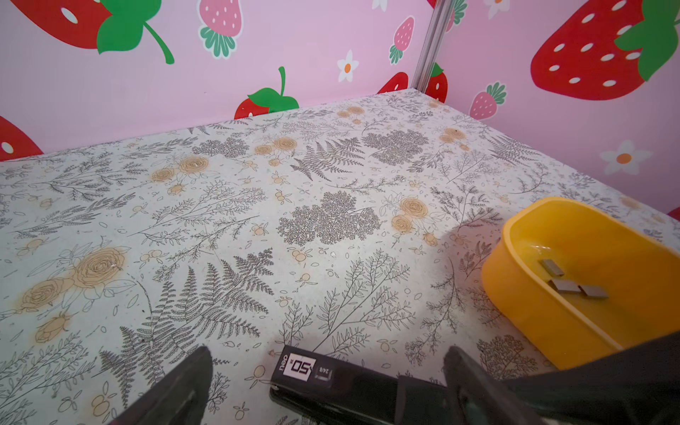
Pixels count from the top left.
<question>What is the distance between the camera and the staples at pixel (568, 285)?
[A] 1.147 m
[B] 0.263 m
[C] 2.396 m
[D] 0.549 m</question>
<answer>[B]</answer>
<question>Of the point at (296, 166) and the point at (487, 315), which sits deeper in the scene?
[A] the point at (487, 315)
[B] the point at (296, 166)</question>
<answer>[B]</answer>
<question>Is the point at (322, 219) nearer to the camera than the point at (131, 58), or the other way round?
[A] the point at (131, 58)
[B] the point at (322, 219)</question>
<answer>[B]</answer>
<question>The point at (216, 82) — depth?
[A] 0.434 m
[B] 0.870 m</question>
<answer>[A]</answer>
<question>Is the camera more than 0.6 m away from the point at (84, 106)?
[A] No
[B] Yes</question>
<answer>[A]</answer>
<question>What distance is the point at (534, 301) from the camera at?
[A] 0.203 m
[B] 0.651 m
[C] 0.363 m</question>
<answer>[A]</answer>
